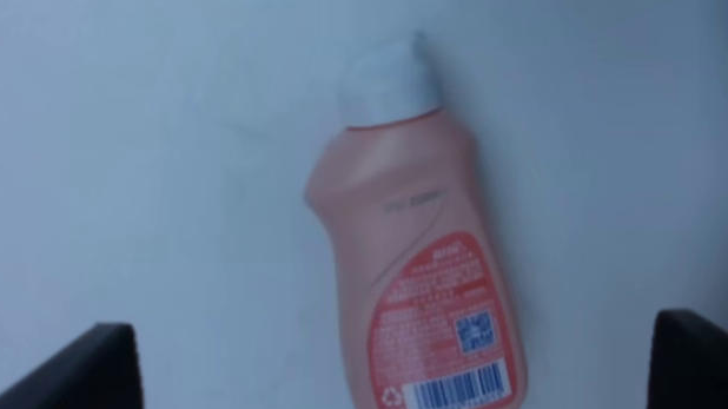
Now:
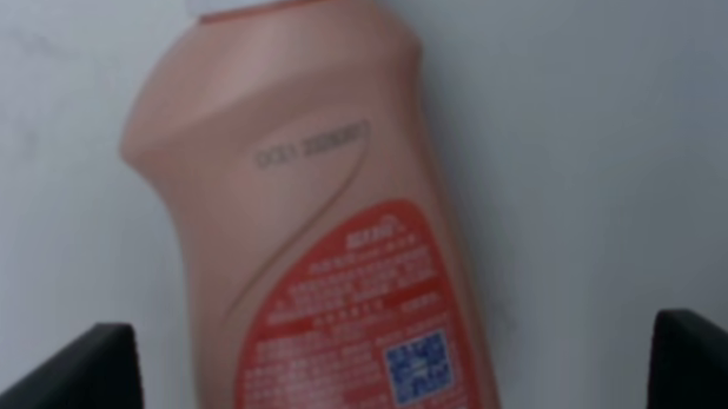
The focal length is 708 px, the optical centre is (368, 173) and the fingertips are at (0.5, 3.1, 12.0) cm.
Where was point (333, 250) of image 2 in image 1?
[425, 260]
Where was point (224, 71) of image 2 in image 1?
[363, 158]
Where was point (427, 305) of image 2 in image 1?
[479, 294]
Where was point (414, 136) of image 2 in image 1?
[471, 194]
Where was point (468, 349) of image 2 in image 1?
[504, 322]
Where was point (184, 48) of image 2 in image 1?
[338, 144]
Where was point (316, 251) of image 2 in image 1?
[415, 260]
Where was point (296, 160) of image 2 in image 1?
[405, 208]
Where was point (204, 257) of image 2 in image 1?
[351, 262]
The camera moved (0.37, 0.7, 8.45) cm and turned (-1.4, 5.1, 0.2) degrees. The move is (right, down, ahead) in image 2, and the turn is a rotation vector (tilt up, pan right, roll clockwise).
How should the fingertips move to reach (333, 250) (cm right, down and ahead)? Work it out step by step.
In image 1: (425, 260)
Lens distortion: small
Corrected for the turn = (425, 260) rotated by (1.4, -5.1, -0.2) degrees = (362, 242)
Parallax in x = 362 - 333 = 29 px
Pixels from centre = 362 - 368 = -6 px
Depth = (focal length × move right - pixels from centre × move ahead) / parallax = (708 × 0.37 - (-6) × 8.45) / 29 = (261.96 - (-50.7)) / 29 = 312.66 / 29 = 10.8 cm
Right of the camera = (x - centre x) × depth / focal length = (333 - 368) × 10.8 / 708 = -0.5 cm
Down from the camera = (y - centre y) × depth / focal length = (250 - 173) × 10.8 / 708 = 1.2 cm
Offset = (right, down, depth) - fingertips = (-0.5, 1.2, 10.8) - (0.5, 3.1, 12.0) = (-1.0, -1.9, -1.2) cm
Between the fingers? no
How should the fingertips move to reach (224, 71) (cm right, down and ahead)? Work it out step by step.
In image 1: (363, 158)
Lens distortion: small
Corrected for the turn = (363, 158) rotated by (1.4, -5.1, -0.2) degrees = (300, 141)
Parallax in x = 300 - 224 = 76 px
Pixels from centre = 300 - 368 = -68 px
Depth = (focal length × move right - pixels from centre × move ahead) / parallax = (708 × 0.37 - (-68) × 8.45) / 76 = (261.96 - (-574.6)) / 76 = 836.56 / 76 = 11.0 cm
Right of the camera = (x - centre x) × depth / focal length = (224 - 368) × 11.0 / 708 = -2.2 cm
Down from the camera = (y - centre y) × depth / focal length = (71 - 173) × 11.0 / 708 = -1.6 cm
Offset = (right, down, depth) - fingertips = (-2.2, -1.6, 11.0) - (0.5, 3.1, 12.0) = (-2.7, -4.7, -1.0) cm
Between the fingers? no
